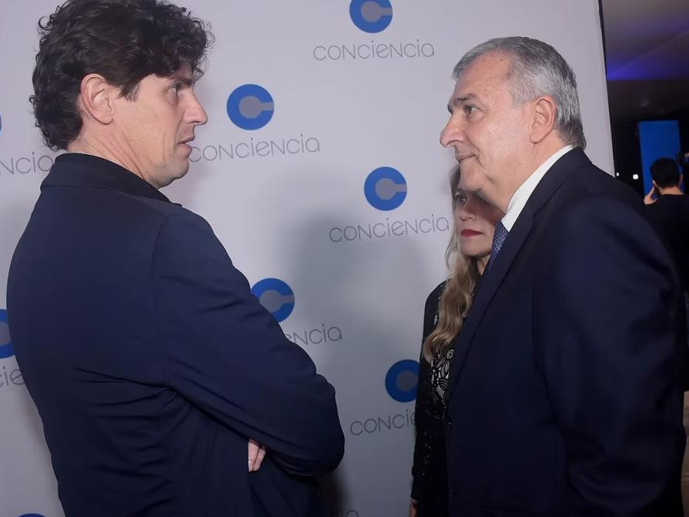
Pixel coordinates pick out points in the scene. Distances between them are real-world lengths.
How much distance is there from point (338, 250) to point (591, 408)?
44.8 inches

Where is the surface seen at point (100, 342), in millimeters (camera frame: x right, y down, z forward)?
(-383, 132, 942)

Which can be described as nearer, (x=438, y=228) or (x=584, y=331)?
(x=584, y=331)

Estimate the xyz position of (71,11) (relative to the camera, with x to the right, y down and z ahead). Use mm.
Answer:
(-503, -457, 1105)

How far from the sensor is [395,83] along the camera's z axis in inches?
79.3

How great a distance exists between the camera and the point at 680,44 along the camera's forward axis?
6.63m

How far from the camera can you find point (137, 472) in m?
1.00

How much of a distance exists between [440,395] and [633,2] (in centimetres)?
480

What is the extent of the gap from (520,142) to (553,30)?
1.12 metres

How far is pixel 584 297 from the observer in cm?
93

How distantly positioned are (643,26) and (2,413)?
6.28 metres

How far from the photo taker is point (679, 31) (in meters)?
6.16

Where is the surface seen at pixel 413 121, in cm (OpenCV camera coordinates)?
(24, -47, 202)

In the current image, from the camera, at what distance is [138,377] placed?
0.95 m

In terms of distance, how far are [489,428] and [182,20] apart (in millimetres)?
990

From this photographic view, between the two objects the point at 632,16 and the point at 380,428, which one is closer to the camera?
the point at 380,428

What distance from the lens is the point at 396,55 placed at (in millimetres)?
2018

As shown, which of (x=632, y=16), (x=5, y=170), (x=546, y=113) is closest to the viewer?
(x=546, y=113)

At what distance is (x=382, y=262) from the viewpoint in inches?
78.6

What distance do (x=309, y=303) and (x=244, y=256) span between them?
0.26 metres

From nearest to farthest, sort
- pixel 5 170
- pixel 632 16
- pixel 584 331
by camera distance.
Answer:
pixel 584 331 < pixel 5 170 < pixel 632 16

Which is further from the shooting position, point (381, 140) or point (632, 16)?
point (632, 16)

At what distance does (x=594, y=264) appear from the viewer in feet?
3.05
